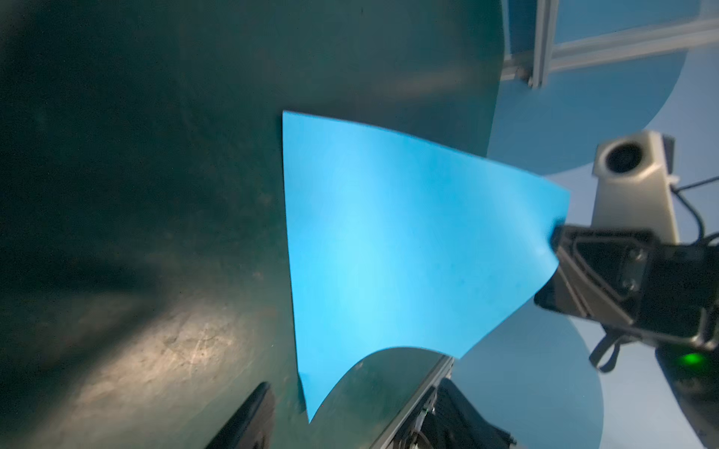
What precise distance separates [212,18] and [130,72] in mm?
38

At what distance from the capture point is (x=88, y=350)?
8.5 cm

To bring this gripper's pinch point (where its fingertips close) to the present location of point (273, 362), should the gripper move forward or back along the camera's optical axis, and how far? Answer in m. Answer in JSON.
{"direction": "forward", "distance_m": 0.061}

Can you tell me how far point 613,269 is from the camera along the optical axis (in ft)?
0.56

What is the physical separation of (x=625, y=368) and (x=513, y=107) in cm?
57.1

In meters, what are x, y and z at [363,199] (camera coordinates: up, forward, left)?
(0.022, 0.171, -0.006)

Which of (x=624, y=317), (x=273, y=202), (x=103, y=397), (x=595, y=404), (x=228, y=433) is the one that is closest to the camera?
(x=228, y=433)

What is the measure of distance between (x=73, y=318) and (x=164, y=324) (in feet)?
0.09

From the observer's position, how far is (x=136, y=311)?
0.09 m

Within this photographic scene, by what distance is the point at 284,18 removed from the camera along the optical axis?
0.12 meters

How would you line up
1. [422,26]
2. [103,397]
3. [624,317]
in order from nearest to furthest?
[103,397] < [624,317] < [422,26]

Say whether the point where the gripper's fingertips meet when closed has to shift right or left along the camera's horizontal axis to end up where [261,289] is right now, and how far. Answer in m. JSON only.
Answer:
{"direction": "left", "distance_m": 0.051}

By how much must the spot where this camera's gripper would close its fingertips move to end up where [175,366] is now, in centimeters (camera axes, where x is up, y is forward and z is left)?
(-0.3, 1.4, 7.7)

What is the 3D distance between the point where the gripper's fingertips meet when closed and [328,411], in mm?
159

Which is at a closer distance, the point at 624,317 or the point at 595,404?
the point at 624,317

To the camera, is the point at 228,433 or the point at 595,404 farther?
the point at 595,404

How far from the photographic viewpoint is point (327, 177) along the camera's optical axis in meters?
0.16

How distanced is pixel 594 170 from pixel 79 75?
0.31m

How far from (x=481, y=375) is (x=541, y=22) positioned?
0.73m

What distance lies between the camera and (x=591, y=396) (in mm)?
536

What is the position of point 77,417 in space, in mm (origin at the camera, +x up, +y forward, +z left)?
(-58, 85, 95)

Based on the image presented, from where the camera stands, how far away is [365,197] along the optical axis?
17.1cm

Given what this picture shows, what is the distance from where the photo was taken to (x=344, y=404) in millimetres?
242

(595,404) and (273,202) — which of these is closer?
(273,202)

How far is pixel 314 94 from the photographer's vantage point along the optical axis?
143 millimetres

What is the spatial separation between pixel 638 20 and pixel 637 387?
0.65 metres

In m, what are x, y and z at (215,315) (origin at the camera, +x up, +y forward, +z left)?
(-0.036, 0.120, 0.066)
